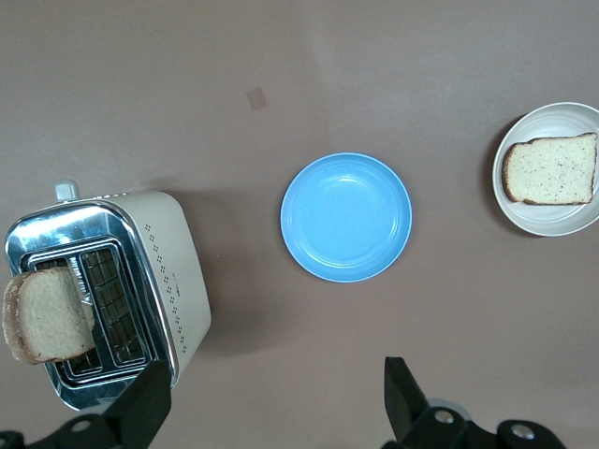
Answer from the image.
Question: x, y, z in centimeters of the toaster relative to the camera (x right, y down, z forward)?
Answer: (-19.4, 2.1, 39.7)

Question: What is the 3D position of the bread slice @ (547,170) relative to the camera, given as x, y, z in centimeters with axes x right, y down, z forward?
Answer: (36.9, -8.7, 54.1)

